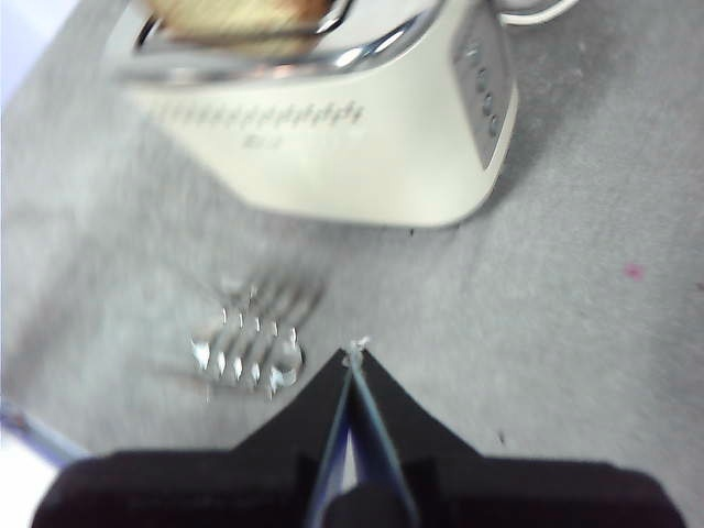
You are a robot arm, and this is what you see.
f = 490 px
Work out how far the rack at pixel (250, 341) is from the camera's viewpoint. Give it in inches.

16.3 in.

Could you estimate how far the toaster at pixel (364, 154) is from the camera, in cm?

29.9 cm.

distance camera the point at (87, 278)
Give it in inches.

21.0 in.

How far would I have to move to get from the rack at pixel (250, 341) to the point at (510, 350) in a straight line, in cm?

21.0 cm.

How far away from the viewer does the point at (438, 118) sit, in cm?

27.8 cm.

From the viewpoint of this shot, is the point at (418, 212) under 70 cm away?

Yes.

